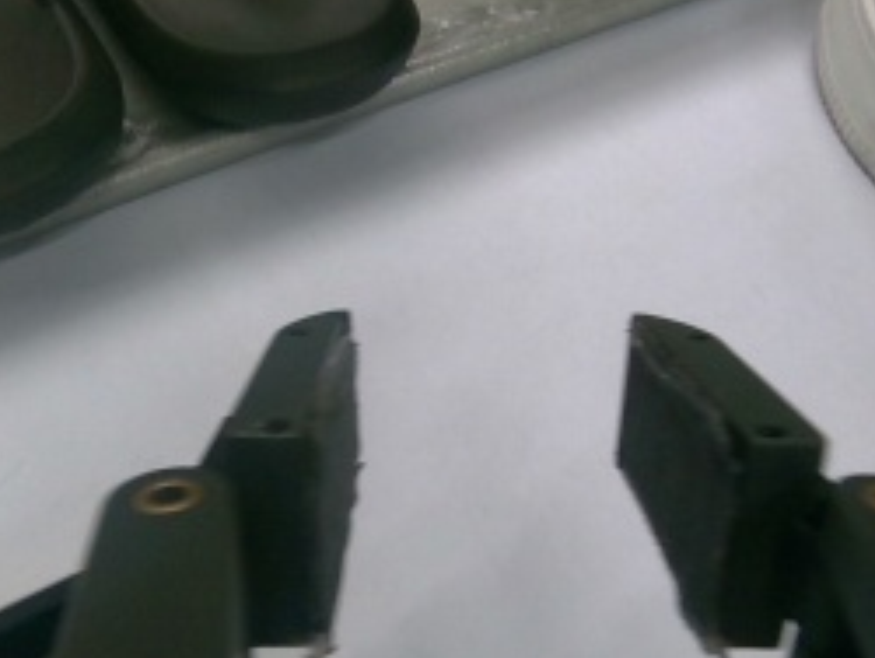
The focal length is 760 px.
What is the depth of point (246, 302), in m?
0.200
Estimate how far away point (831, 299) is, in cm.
20.8
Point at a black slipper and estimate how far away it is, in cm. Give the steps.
Location: (267, 50)
Opposite edges: (131, 50), (411, 50)
Size in pixels = 411 - 131 = 280 px
True size ≈ 7.9 cm
Distance = focal length * true size / size in pixels = 760 * 7.9 / 280 = 21.4 cm
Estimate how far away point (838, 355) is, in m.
0.197
